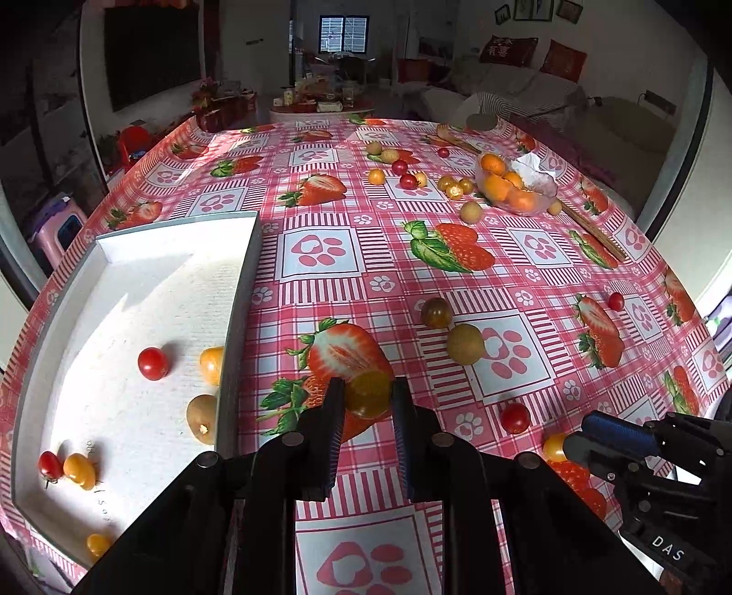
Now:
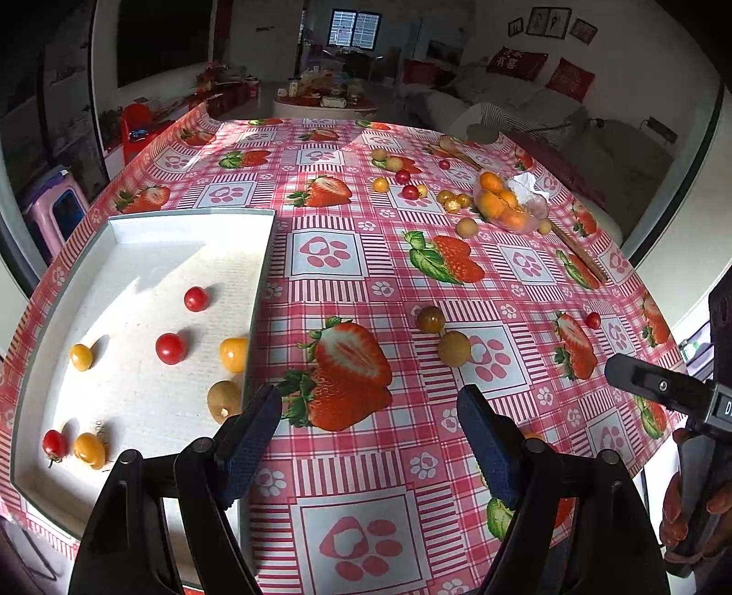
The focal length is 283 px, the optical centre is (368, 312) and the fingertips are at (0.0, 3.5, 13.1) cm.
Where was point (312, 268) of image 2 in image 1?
[304, 268]
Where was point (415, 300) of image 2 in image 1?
[419, 294]
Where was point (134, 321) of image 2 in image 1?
[121, 338]
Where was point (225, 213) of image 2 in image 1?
[209, 220]
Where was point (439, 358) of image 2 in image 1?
[448, 356]
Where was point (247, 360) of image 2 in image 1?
[222, 371]
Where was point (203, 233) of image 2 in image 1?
[189, 243]
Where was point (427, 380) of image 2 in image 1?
[436, 382]
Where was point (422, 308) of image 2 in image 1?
[426, 302]
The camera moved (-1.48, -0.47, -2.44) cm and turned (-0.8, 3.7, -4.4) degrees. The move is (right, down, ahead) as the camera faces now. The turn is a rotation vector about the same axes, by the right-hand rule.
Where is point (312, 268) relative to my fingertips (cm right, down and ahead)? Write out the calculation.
In image 1: (304, 268)
Lens distortion: small
With the camera's turn undone = (304, 268) rotated by (0.8, -3.7, 4.4) degrees = (288, 258)
Shift in x = 288 - 312 = -24 px
Pixels from centre = 288 - 368 = -80 px
Depth = (focal length × move right - pixels from centre × move ahead) / shift = (283 × (-1.48) - (-80) × (-2.44)) / (-24) = (-418.84 - 195.2) / (-24) = -614.04 / (-24) = 25.6 cm
Right of the camera ≈ -5.2 cm
Down from the camera ≈ -4.1 cm
From the fingertips = (right, down, depth) - fingertips = (-5.2, -4.1, 25.6) - (0.0, 3.5, 13.1) = (-5.2, -7.6, 12.5) cm
Would closing now pinch that exact spot? no
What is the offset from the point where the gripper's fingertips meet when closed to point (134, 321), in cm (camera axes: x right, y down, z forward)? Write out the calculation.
In image 1: (121, 338)
Lens distortion: too large to triangulate
Depth ≈ 17.4 cm
Right of the camera ≈ -19.4 cm
Down from the camera ≈ 0.7 cm
From the fingertips = (right, down, depth) - fingertips = (-19.4, 0.7, 17.4) - (0.0, 3.5, 13.1) = (-19.4, -2.8, 4.3) cm
Would closing now pinch that exact spot? no
